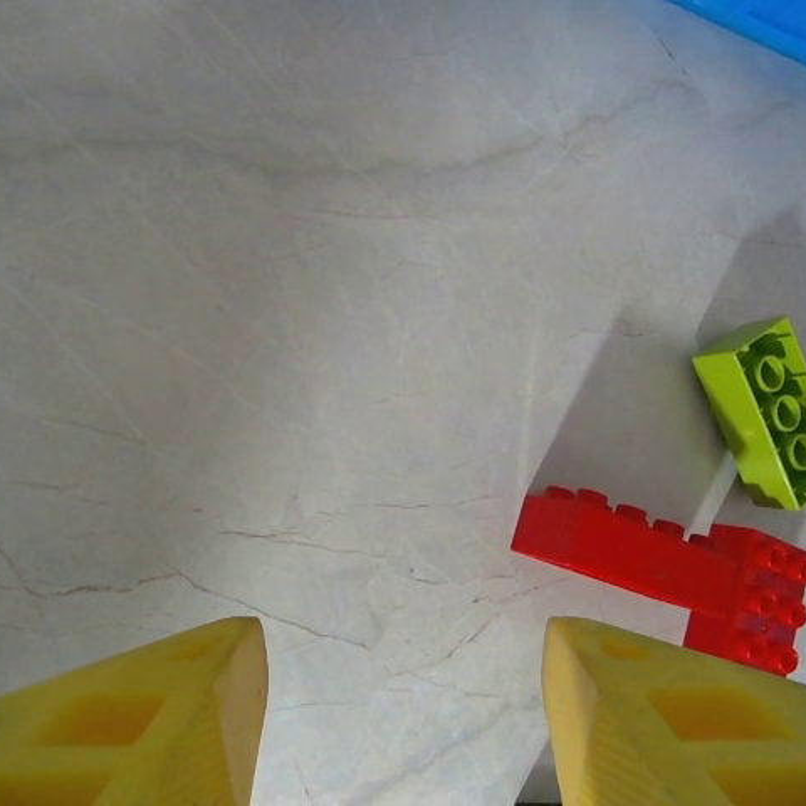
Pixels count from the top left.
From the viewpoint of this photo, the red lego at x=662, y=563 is 0.20 m away.
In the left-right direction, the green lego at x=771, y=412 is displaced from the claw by 0.13 m to the right.
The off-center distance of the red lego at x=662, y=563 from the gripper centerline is 0.08 m to the right.
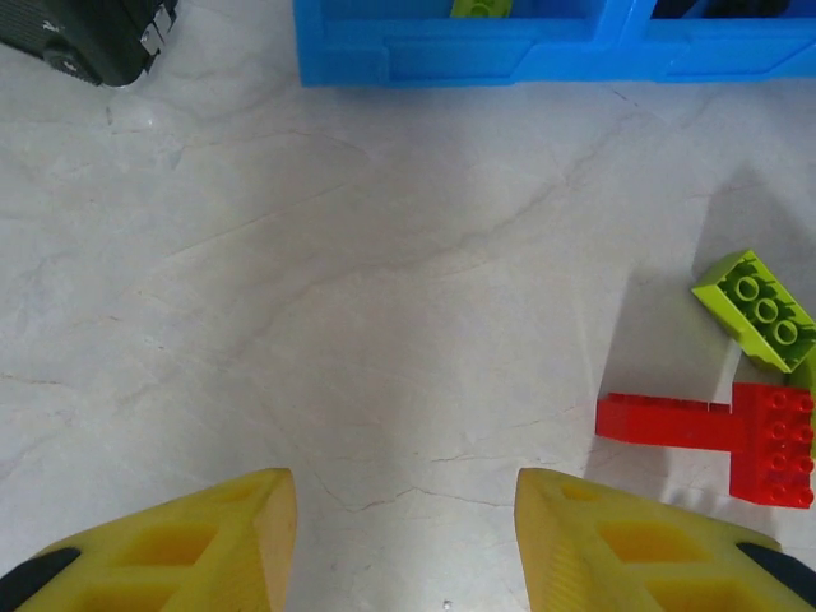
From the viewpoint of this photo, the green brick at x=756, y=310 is 0.27 m away.
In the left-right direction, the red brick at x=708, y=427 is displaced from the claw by 0.15 m to the right.
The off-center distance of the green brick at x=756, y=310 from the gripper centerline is 0.19 m to the right.
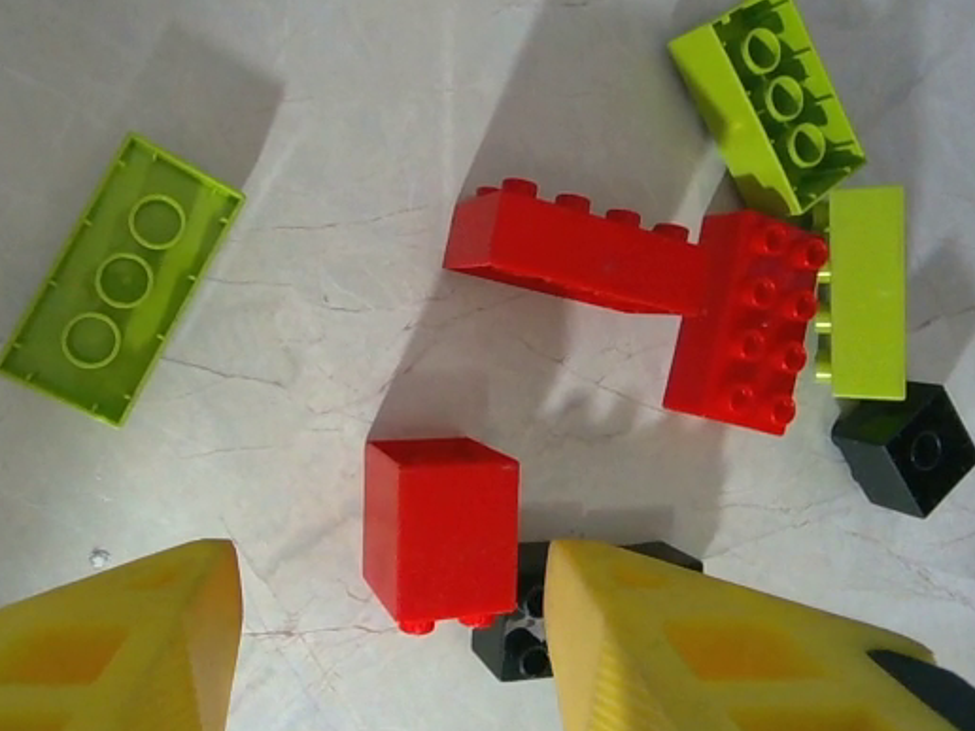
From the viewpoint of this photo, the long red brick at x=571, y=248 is 0.19 m away.
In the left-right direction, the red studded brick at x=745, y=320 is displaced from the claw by 0.11 m to the right.
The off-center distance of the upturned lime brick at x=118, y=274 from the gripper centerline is 0.06 m to the left.
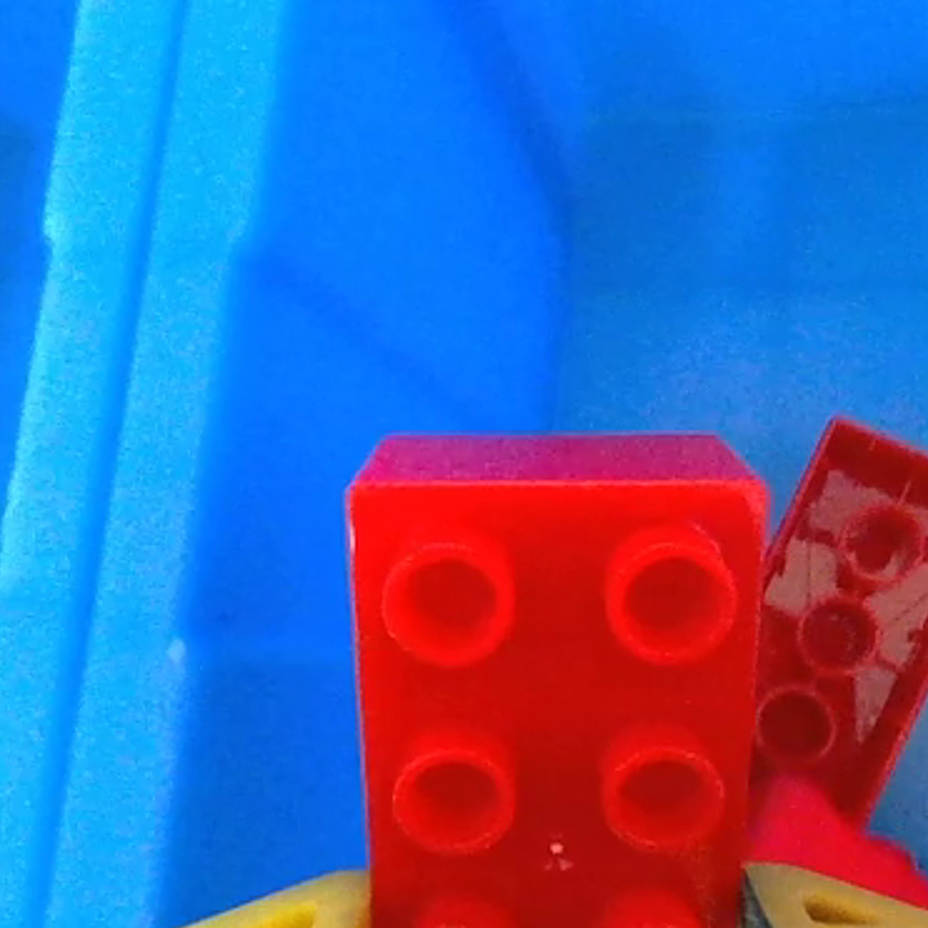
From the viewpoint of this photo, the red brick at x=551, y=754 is 0.08 m away.
